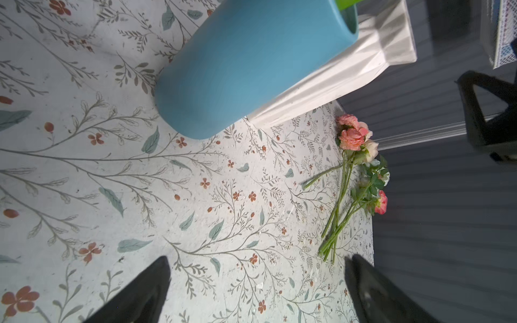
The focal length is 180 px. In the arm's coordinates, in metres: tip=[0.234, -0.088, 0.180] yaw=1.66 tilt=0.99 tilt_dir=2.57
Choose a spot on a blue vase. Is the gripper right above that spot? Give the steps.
Blue vase: at (261, 43)
Spot straight below the gripper: (158, 237)
Gap right in the image ≈ 0.000 m
Gap up in the image ≈ 0.130 m
Image right, in the arm's axes = (cos(yaw), sin(yaw)) = (cos(1.66), sin(1.66)) = (-0.089, 0.996)
Image up, in the arm's axes = (-sin(yaw), cos(yaw)) = (-0.996, -0.089)
Move = gap right · image right + gap up · image up = 0.000 · (-0.089, 0.996) + 0.130 · (-0.996, -0.089) = (-0.129, -0.012) m
Target = tip + move = (0.234, -0.088) + (-0.129, -0.012) = (0.105, -0.100) m
Length of the move = √((-0.129)² + (-0.012)²) = 0.130 m
Lined up (within 0.02 m)? 0.130 ≥ 0.02, so no
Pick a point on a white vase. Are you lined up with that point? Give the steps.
White vase: at (383, 47)
Spot straight below the gripper: (158, 237)
Gap right in the image ≈ 0.127 m
Gap up in the image ≈ 0.178 m
Image right, in the arm's axes = (cos(yaw), sin(yaw)) = (cos(1.66), sin(1.66)) = (-0.089, 0.996)
Image up, in the arm's axes = (-sin(yaw), cos(yaw)) = (-0.996, -0.089)
Move = gap right · image right + gap up · image up = 0.127 · (-0.089, 0.996) + 0.178 · (-0.996, -0.089) = (-0.189, 0.111) m
Target = tip + move = (0.234, -0.088) + (-0.189, 0.111) = (0.045, 0.023) m
Length of the move = √((-0.189)² + 0.111²) = 0.219 m
Lined up (within 0.02 m)? 0.219 ≥ 0.02, so no
